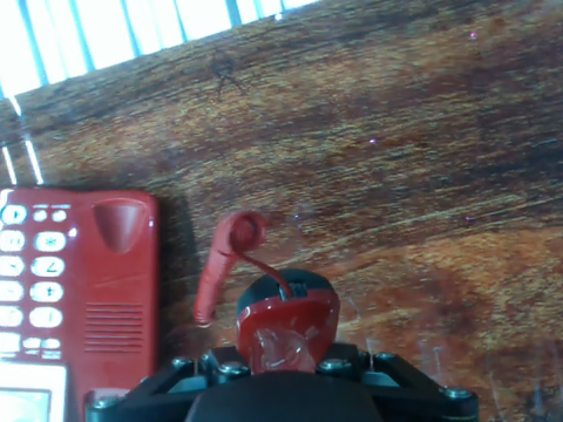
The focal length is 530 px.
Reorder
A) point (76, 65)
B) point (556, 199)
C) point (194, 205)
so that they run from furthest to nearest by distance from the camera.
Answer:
point (76, 65) → point (194, 205) → point (556, 199)

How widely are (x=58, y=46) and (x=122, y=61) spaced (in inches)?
2.31

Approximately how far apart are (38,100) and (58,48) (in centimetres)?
4.3

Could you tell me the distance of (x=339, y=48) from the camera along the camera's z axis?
1.184 feet

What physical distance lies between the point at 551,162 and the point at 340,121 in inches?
5.48

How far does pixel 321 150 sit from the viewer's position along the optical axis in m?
0.366

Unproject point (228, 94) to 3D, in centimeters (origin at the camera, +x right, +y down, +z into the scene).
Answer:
(-3.8, -8.3, 37.5)

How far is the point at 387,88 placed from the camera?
358 mm

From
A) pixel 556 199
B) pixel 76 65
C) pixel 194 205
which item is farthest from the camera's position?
pixel 76 65

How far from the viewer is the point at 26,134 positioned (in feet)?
1.316

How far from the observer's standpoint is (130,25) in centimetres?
39.7

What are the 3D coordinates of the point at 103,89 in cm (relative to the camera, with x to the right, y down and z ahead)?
(-13.0, -8.9, 39.0)

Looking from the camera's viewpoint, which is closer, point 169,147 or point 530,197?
point 530,197

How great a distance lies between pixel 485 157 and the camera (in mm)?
346

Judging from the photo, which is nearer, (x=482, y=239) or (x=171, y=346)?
(x=482, y=239)

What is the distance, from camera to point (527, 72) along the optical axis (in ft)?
1.119

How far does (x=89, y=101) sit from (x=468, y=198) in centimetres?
27.7

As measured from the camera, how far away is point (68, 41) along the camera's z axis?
1.328 feet

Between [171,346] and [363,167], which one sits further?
[171,346]

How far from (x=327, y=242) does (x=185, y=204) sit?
0.345 feet

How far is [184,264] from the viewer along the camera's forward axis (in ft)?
1.252

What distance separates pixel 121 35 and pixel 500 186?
0.292m

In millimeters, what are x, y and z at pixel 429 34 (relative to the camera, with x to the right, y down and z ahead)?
(99, -117, 351)
